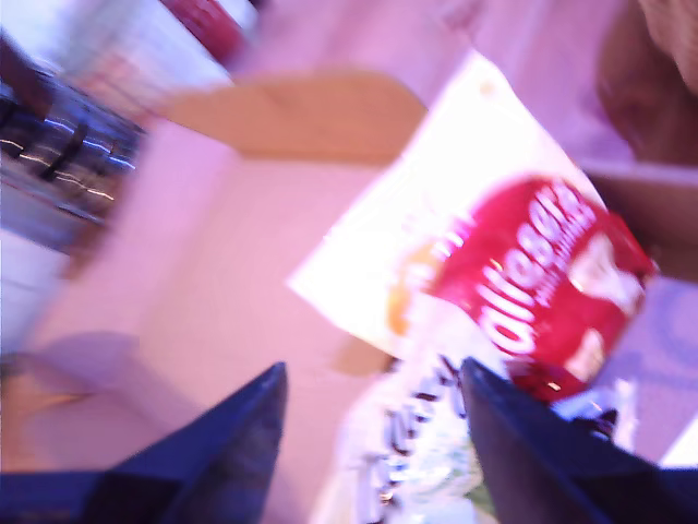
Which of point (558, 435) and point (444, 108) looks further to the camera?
point (444, 108)

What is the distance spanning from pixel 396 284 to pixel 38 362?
29.2 cm

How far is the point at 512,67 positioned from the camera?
1.103 ft

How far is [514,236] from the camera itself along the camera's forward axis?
0.645 ft

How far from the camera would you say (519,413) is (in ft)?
0.32

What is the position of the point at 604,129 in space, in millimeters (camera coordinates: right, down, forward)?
(145, -81, 290)

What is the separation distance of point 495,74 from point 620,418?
137 millimetres

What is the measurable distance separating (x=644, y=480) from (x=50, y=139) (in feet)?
1.47

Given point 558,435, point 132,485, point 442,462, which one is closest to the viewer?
point 132,485

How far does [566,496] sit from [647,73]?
0.29 metres

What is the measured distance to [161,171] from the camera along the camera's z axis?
0.36m

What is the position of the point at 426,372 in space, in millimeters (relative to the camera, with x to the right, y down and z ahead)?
(27, 40, 188)

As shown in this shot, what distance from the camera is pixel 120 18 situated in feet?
1.20

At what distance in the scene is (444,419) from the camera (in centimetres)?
18.2

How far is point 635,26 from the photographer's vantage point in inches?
12.03

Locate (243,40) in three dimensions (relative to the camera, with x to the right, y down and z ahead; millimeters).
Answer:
(-111, -224, 489)

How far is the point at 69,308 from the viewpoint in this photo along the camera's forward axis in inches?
13.97

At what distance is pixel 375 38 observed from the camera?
1.341ft

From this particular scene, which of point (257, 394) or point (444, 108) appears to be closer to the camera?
point (257, 394)

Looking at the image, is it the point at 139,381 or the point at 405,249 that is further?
the point at 139,381

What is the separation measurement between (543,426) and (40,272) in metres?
0.43

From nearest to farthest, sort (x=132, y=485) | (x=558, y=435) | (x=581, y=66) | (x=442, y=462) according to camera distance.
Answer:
(x=132, y=485)
(x=558, y=435)
(x=442, y=462)
(x=581, y=66)

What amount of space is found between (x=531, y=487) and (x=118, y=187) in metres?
0.36
